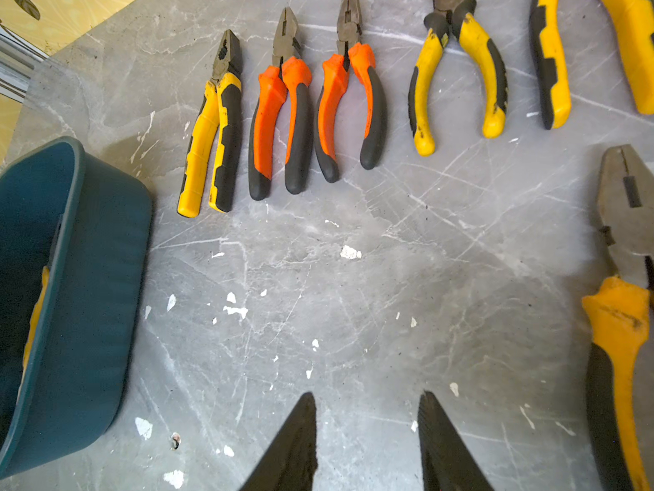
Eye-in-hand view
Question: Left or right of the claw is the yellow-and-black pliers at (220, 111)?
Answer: Left.

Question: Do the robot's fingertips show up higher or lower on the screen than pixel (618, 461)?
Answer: Higher.

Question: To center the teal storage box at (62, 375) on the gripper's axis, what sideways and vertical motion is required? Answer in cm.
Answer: Left by 20.2 cm, down by 6.8 cm.

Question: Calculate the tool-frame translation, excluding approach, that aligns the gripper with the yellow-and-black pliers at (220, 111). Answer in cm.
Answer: Left by 12.7 cm, up by 7.7 cm.

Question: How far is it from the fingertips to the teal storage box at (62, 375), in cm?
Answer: Approximately 22.4 cm.

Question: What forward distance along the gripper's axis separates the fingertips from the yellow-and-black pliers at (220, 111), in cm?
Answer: Approximately 20.9 cm.

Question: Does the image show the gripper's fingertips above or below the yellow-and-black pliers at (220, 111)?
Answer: Below.

